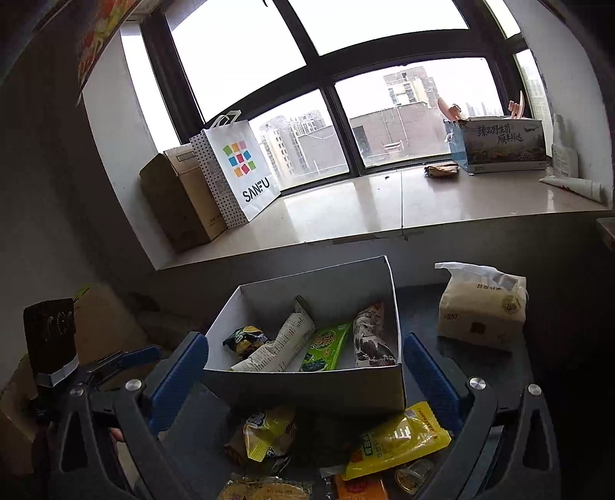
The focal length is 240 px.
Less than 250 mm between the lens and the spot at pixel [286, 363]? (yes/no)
no
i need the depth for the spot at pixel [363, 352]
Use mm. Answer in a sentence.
Relative to the camera, the spot at pixel [363, 352] sits at a depth of 294 mm.
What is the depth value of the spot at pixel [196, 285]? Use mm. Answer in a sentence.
The distance from the camera to the spot at pixel [196, 285] is 766 mm.
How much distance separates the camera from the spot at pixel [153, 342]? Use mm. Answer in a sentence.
Seen from the camera, the spot at pixel [153, 342] lies at a depth of 1139 mm.
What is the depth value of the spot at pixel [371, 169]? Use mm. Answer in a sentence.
The spot at pixel [371, 169] lies at roughly 875 mm from the camera.
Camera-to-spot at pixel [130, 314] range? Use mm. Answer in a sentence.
From the look of it, the spot at pixel [130, 314] is 1091 mm from the camera.
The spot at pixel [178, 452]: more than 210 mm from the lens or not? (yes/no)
yes
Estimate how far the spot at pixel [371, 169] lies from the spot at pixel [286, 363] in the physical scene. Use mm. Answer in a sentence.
Going straight from the spot at pixel [286, 363] to the spot at pixel [371, 169] covers 809 mm.
